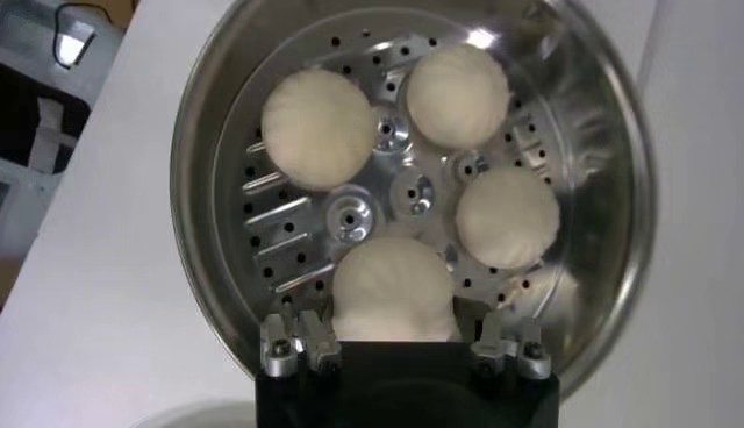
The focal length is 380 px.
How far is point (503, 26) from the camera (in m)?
0.281
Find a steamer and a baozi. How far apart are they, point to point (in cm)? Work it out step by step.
Steamer: pixel (593, 176), depth ~ 28.1 cm
Baozi: pixel (322, 129), depth ~ 22.9 cm
Gap in the image plane ~ 19.5 cm
Depth gap = 28.1 - 22.9 = 5.2 cm
Straight-line distance = sqrt(gap in the image plane**2 + depth gap**2) = sqrt(19.5**2 + 5.2**2) = 20.2 cm
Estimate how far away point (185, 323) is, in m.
0.383
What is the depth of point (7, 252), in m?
0.798
